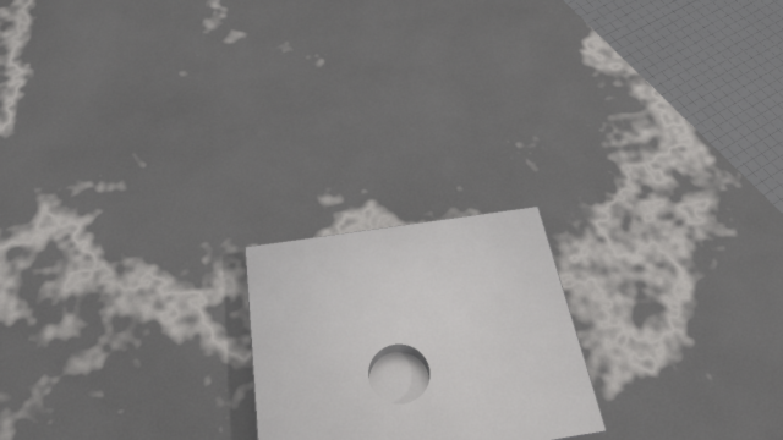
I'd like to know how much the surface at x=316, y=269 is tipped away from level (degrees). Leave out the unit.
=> 0
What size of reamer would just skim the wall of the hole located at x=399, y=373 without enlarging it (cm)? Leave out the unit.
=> 2.1
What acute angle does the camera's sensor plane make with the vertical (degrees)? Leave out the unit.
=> 60
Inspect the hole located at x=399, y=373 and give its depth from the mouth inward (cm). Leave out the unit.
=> 0.8
